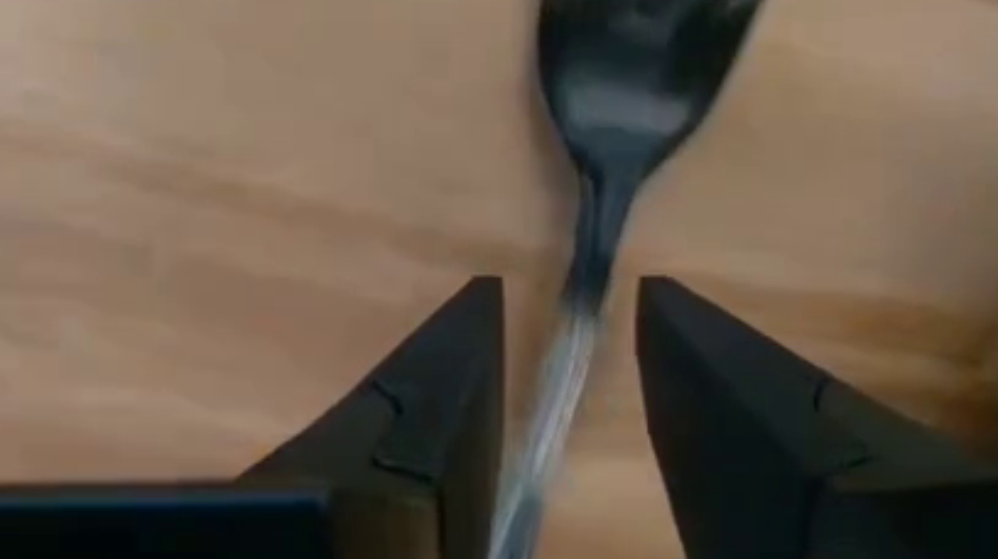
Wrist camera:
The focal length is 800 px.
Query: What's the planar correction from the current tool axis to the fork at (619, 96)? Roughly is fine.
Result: 5 mm right / 28 mm up.
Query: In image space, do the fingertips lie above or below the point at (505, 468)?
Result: Above.
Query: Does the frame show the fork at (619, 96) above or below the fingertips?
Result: Above.
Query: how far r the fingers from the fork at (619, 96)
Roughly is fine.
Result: 29 mm.
